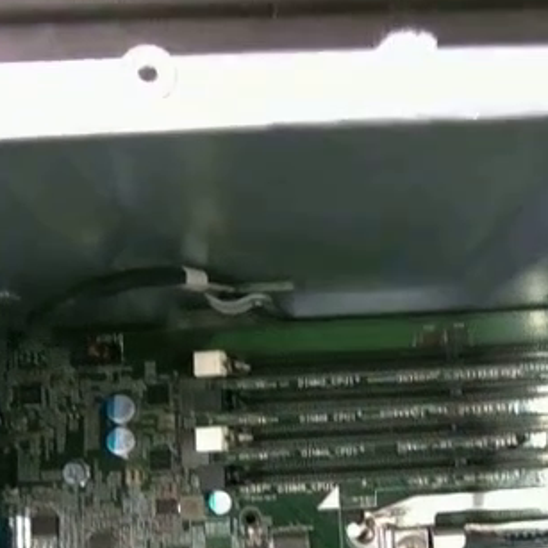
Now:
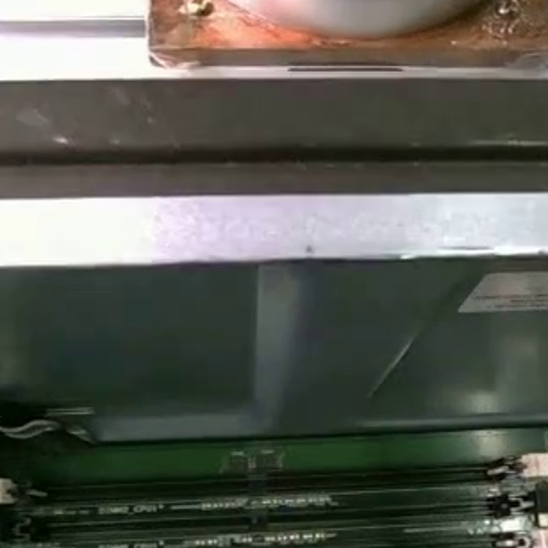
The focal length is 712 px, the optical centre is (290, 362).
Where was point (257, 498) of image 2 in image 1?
[450, 371]
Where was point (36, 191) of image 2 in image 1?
out of view
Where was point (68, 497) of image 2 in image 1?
[269, 370]
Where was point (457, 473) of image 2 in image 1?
out of view
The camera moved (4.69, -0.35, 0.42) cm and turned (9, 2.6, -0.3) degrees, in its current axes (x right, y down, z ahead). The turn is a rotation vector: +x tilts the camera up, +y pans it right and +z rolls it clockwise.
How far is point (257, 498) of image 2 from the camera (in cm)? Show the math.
Match in image 1: (450, 371)
Lens distortion: small
With the camera's turn undone = (450, 371) rotated by (-9, -2.6, 0.3) degrees = (418, 484)
Disparity in x = 418 - 257 = 161 px
Pixels from centre = 418 - 290 = 128 px
Depth = (focal length × move right - pixels from centre × move ahead) / disparity = (712 × 4.69 - 128 × 0.42) / 161 = (3339.28 - 53.76) / 161 = 3285.52 / 161 = 20.4 cm
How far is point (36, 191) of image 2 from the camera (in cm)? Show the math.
Match in image 1: out of view, so can't triangulate
Depth by eye ≈ 6.4 cm
